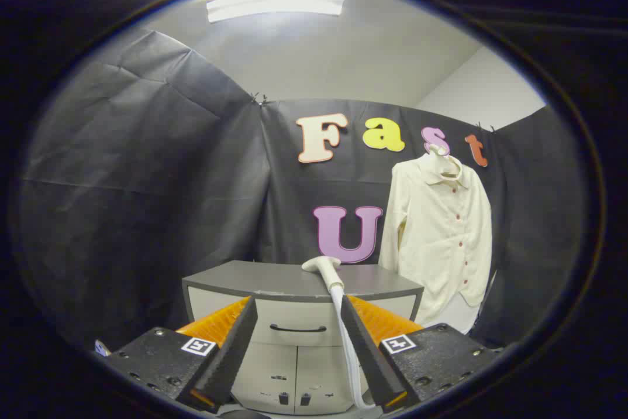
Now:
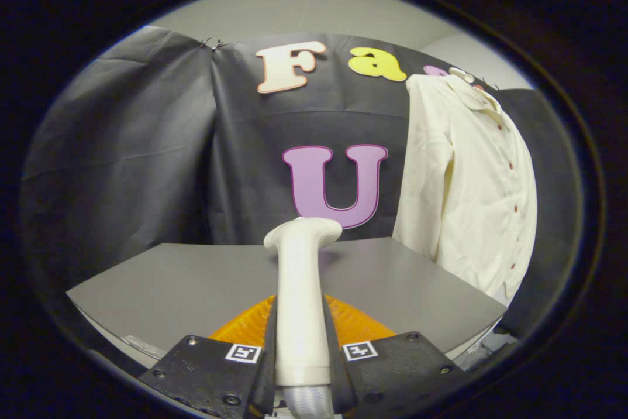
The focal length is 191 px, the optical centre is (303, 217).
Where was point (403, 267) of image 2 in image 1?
[376, 274]
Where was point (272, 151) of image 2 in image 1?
[306, 207]
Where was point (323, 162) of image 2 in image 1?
[340, 218]
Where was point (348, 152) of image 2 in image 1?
[357, 211]
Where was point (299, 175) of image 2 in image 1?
[323, 225]
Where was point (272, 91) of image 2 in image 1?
[309, 162]
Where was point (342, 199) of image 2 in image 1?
[351, 242]
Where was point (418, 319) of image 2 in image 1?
[376, 286]
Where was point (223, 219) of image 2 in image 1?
[270, 250]
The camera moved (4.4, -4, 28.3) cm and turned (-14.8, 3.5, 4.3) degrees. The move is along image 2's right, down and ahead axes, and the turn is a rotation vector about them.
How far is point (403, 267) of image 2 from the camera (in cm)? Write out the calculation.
In image 1: (376, 274)
Lens distortion: too large to triangulate
Depth ≈ 21.6 cm
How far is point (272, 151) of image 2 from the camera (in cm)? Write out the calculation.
In image 1: (306, 207)
Lens distortion: too large to triangulate
Depth ≈ 56.2 cm
